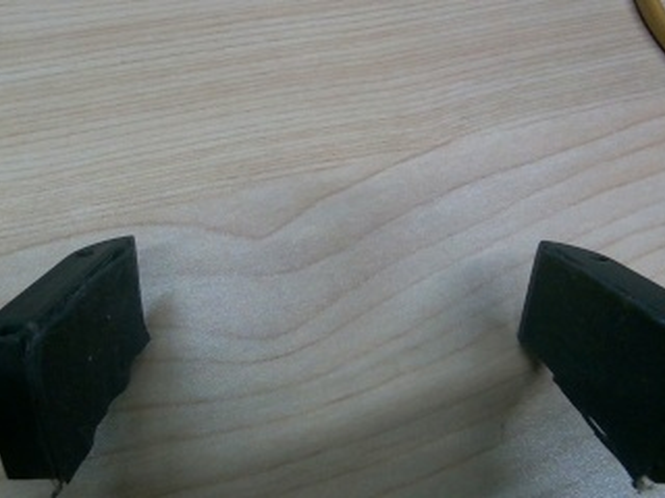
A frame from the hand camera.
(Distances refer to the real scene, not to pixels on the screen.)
The segment joining pixel <163, 260> and pixel <636, 449> has a length of 4 inches.
The camera sees pixel <636, 449> at a depth of 3 inches.
Between pixel <163, 260> and pixel <605, 347>, the one that comes first in depth is pixel <605, 347>.
In this image, the depth of pixel <102, 432> is roughly 4 inches.
The depth of pixel <229, 376> is 4 inches.
Pixel <412, 301> appears at a camera distance of 5 inches.
